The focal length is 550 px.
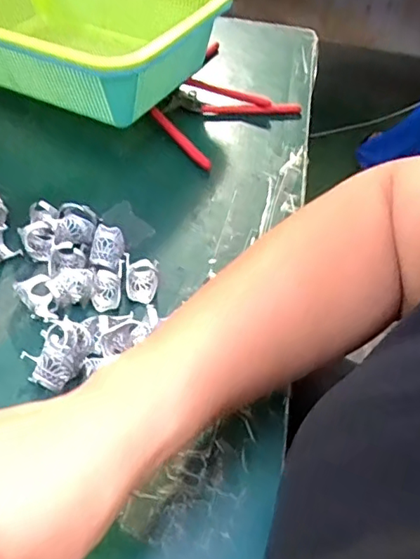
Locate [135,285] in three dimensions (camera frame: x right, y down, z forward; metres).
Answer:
(-0.053, 0.004, 0.386)

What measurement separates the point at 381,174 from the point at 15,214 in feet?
0.946

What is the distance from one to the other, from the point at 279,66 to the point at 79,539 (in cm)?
51.6

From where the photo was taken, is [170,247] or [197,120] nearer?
[170,247]

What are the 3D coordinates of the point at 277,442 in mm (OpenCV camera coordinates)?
(40, 97, 327)

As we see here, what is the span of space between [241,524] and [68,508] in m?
0.119

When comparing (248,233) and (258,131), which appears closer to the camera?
(248,233)

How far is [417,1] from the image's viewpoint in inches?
78.56

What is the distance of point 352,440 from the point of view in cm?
20.8

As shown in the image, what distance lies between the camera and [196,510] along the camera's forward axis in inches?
11.61

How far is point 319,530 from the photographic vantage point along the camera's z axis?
19.5 centimetres

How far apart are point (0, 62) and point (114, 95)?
0.114 meters

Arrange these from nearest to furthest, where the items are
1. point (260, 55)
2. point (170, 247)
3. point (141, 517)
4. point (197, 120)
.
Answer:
point (141, 517) < point (170, 247) < point (197, 120) < point (260, 55)

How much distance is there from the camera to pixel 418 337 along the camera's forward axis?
0.224m

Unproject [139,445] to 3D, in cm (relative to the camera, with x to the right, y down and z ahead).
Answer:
(-2.9, 6.9, 22.7)

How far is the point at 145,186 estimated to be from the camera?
45.8 centimetres

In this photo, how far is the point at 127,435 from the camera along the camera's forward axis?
0.225m

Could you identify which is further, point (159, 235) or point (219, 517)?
point (159, 235)

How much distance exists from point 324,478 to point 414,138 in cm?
133.0

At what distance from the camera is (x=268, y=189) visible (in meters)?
0.468

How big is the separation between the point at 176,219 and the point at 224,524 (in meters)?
0.231

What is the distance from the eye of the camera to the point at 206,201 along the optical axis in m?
0.450

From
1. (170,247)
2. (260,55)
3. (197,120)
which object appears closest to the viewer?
(170,247)
